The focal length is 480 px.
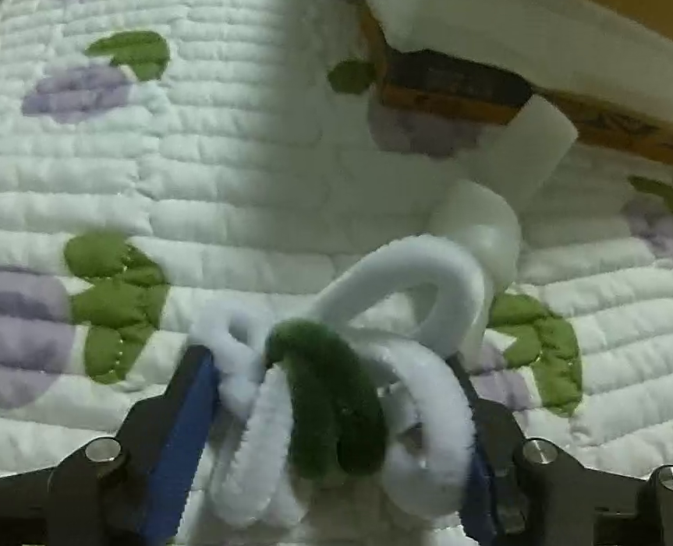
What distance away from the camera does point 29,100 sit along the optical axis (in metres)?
0.152

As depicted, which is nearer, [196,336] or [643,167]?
[196,336]

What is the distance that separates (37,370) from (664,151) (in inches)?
10.96

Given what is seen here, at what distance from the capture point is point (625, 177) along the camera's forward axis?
0.187 meters

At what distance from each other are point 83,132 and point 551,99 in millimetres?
177

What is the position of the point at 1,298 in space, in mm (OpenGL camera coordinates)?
(-95, -9, -113)

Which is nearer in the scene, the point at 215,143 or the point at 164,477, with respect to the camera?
the point at 164,477

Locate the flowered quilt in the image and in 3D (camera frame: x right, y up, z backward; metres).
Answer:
[26,212], at (-0.096, 0.017, -0.126)

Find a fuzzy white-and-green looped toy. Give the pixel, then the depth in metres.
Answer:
(345, 391), 0.098 metres

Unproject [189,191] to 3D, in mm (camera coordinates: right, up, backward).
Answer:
(-45, 25, -142)

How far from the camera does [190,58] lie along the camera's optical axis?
0.569 feet

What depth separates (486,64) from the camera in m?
0.155

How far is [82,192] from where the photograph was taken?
134 millimetres

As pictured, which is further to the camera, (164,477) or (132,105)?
(132,105)

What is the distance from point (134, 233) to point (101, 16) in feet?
0.427

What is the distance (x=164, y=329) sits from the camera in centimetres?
12.1

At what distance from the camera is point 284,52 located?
0.605 ft

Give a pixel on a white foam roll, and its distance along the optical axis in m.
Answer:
(509,180), 0.140 m

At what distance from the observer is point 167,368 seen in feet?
0.380
